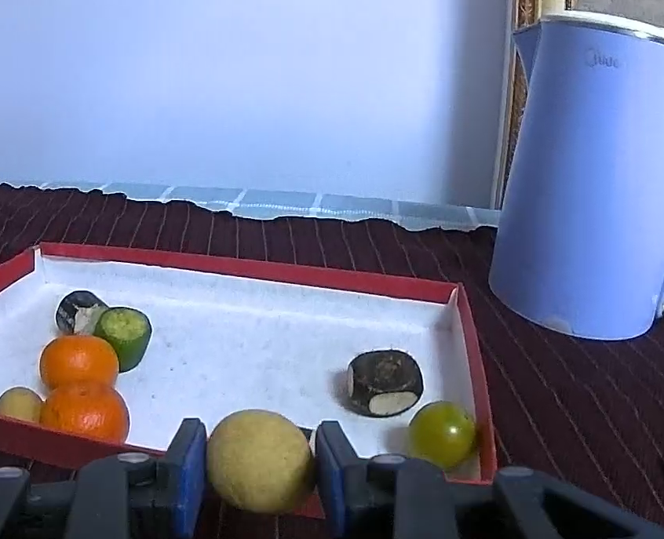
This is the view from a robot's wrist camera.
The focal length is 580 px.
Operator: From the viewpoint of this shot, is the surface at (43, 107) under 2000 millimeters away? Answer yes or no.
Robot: yes
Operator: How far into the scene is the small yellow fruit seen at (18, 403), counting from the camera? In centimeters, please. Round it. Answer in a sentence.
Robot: The depth of the small yellow fruit seen at (18, 403) is 25 centimeters.
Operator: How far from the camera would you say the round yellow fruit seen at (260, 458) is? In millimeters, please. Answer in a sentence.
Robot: The camera sees the round yellow fruit seen at (260, 458) at a depth of 125 millimeters.
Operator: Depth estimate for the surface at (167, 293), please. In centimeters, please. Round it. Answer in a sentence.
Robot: The distance from the camera to the surface at (167, 293) is 41 centimeters.
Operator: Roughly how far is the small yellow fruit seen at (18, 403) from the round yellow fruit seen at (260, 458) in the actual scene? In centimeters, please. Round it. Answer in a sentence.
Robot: Taking depth into account, the small yellow fruit seen at (18, 403) and the round yellow fruit seen at (260, 458) are 18 centimeters apart.
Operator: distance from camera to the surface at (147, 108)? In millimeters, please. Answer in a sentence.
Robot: In this image, the depth of the surface at (147, 108) is roughly 936 millimeters.
